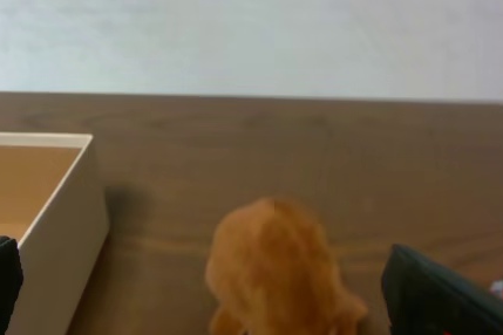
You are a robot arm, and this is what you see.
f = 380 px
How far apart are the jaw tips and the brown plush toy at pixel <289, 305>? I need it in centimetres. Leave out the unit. 14.3
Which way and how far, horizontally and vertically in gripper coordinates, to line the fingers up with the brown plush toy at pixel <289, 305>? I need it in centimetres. right by 5.2, down by 10.5
